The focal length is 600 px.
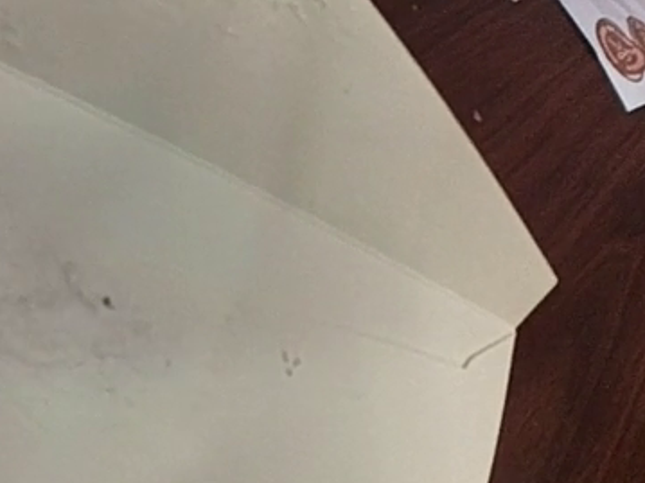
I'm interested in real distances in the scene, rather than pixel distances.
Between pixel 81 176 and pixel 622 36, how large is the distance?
9.77 inches

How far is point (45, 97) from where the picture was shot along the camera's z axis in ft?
0.380

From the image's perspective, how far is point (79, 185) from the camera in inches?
4.45

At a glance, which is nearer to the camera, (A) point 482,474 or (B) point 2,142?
(B) point 2,142

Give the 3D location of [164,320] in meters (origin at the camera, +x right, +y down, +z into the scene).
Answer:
(-0.030, 0.015, 0.112)

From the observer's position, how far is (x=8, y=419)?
0.301 feet

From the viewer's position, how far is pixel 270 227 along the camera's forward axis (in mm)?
130

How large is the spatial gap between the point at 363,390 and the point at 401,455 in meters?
0.017

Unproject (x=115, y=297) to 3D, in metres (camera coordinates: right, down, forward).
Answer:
(-0.039, 0.010, 0.109)

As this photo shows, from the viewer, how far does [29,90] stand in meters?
0.115

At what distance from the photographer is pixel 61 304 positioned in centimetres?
10.3

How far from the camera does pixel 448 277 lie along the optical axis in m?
0.148

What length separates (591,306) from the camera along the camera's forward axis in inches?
6.82

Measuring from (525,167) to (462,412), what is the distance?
82 millimetres

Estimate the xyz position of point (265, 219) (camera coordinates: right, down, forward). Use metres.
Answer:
(-0.012, -0.005, 0.130)

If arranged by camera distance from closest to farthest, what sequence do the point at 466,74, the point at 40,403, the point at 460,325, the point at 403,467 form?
the point at 40,403 → the point at 403,467 → the point at 460,325 → the point at 466,74

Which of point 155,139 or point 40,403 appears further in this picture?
point 155,139

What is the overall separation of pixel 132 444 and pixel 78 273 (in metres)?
0.033

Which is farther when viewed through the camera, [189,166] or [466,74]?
[466,74]

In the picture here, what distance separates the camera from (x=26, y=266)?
0.337ft

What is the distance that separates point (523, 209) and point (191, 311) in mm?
105

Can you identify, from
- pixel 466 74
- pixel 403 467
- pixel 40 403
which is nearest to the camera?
pixel 40 403

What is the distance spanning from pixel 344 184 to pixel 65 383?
7.4 cm
